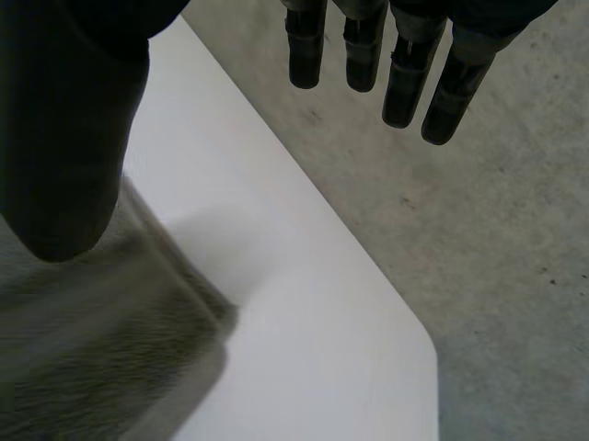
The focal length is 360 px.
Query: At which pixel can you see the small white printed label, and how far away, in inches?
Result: The camera can't see the small white printed label from here.
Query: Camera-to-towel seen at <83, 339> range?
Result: About 8.0 inches
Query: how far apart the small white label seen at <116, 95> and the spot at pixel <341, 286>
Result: No small white label in view, so I can't say.
